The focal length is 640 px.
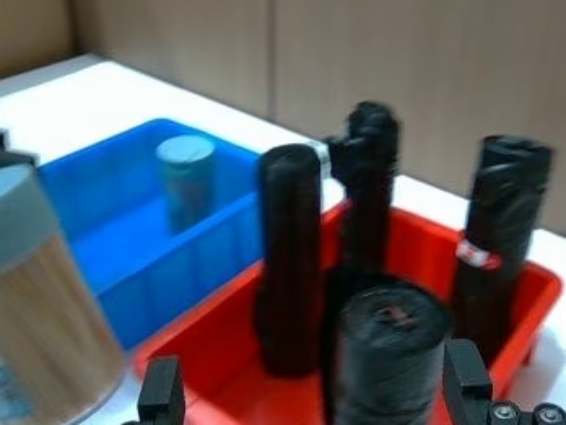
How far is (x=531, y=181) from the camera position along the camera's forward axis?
15.02 inches

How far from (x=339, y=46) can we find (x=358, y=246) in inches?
10.83

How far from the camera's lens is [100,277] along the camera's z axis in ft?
1.772

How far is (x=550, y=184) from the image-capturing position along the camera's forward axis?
579 millimetres

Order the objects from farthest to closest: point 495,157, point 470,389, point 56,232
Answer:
1. point 495,157
2. point 56,232
3. point 470,389

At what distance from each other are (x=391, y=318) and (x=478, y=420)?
0.123m

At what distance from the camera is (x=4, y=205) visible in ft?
0.619

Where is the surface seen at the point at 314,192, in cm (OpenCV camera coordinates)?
(1.9, -1.2, 37.3)

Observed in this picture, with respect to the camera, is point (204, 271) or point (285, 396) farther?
point (204, 271)

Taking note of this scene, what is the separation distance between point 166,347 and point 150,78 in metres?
0.586

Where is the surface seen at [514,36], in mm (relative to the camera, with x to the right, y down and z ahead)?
(201, -152, 539)

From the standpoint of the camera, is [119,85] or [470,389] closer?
[470,389]

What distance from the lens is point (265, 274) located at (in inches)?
15.96

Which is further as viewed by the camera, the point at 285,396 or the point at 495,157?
the point at 285,396

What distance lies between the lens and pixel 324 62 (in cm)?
68.6

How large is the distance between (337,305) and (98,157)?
0.360 m

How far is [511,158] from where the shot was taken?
381 mm

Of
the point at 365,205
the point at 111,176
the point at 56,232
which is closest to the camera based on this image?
the point at 56,232

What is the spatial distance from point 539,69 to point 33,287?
47.4 centimetres

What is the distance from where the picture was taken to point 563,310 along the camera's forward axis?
1.680ft

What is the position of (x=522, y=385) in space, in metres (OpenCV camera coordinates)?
(0.167, 0.119, 0.449)

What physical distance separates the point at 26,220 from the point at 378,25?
49.8cm

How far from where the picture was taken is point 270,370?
443 millimetres
